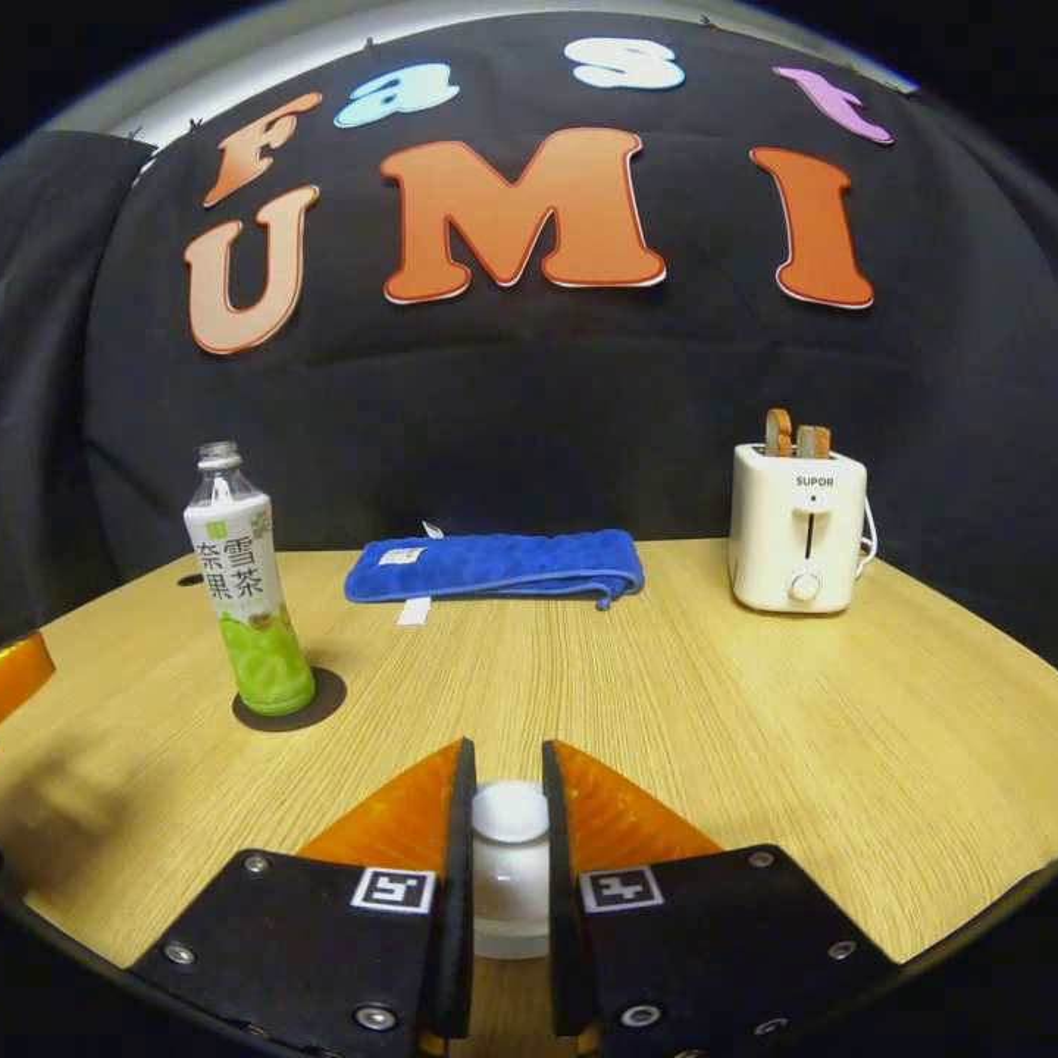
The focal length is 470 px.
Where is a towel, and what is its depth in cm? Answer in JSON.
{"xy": [498, 567], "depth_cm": 54.0}
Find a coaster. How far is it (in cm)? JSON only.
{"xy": [328, 697], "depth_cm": 32.2}
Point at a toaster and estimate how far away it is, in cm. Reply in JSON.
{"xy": [797, 526], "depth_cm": 38.3}
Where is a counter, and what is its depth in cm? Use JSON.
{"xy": [735, 706], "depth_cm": 28.4}
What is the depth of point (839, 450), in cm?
56.9
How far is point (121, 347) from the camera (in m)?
0.651
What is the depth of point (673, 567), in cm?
58.6
